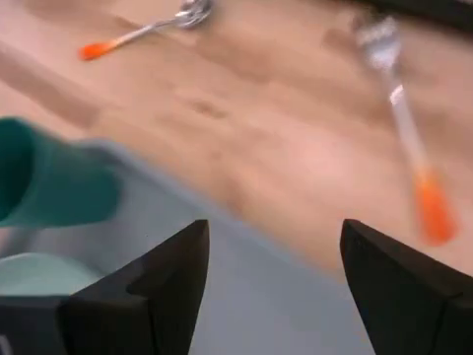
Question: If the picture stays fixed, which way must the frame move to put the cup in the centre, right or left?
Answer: left

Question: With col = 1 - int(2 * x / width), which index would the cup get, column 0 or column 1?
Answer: column 1

